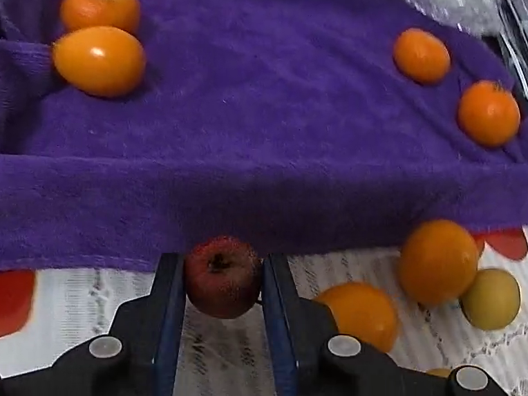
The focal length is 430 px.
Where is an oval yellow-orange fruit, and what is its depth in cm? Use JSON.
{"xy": [96, 59], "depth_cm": 17.3}
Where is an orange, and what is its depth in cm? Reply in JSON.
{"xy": [365, 312], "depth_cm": 12.0}
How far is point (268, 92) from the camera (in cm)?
21.9
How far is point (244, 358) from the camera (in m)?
0.128
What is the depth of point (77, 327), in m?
0.122
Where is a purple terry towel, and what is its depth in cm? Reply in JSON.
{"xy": [272, 125], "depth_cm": 20.2}
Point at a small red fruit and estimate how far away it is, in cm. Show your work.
Pixel: (222, 265)
Opposite edges: (222, 236), (222, 318)
Apparent size = 318 - 236 = 82 px
Actual size ~ 2.4 cm
Distance from the camera = focal length * actual size / apparent size = 430 * 2.4 / 82 = 12.6 cm
